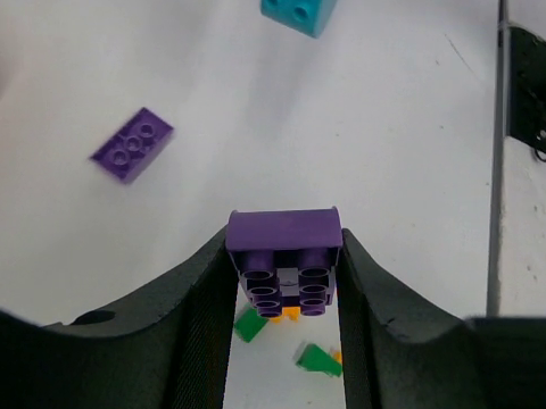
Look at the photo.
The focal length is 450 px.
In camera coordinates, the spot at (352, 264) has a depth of 108 millimeters.
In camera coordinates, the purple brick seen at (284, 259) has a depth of 124 millimeters.
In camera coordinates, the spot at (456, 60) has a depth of 551 millimeters.
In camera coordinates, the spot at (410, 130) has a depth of 484 millimeters.
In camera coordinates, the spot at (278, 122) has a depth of 434 millimeters.
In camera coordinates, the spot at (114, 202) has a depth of 361 millimeters.
